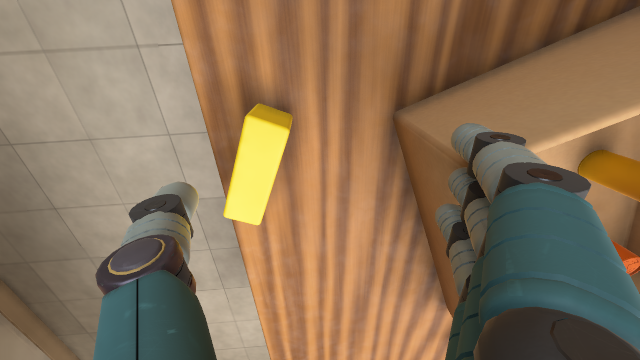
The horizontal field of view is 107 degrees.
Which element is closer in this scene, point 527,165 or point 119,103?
point 527,165

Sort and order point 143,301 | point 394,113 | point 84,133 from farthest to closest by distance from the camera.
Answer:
point 84,133 > point 394,113 > point 143,301

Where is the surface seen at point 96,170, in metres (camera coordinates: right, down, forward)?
(-1.104, -0.047, 1.176)

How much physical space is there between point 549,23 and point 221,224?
4.738 ft

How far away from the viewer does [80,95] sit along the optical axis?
1.015 m

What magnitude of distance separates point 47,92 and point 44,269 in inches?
45.42

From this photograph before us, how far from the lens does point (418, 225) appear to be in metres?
0.515

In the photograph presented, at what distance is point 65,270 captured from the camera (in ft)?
4.816

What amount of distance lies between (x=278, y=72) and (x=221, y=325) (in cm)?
203.7

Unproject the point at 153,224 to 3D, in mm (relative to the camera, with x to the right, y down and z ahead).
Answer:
(-99, 26, 141)

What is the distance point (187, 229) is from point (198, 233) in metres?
1.406

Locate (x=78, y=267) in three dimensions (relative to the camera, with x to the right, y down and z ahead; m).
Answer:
(-1.483, 0.537, 1.462)

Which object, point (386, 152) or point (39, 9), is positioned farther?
point (39, 9)

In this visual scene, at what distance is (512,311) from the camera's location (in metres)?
0.055

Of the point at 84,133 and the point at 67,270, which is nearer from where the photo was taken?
the point at 84,133

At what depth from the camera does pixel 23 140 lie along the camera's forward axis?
109.0cm

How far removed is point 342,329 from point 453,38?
2.385ft

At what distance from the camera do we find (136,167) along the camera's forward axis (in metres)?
1.179

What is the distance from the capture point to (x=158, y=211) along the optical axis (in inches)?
6.10

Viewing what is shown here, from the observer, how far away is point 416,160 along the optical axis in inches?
14.08

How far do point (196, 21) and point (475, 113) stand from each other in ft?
1.249

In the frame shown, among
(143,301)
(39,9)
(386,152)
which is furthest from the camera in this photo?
(39,9)

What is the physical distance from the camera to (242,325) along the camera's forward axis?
1817mm
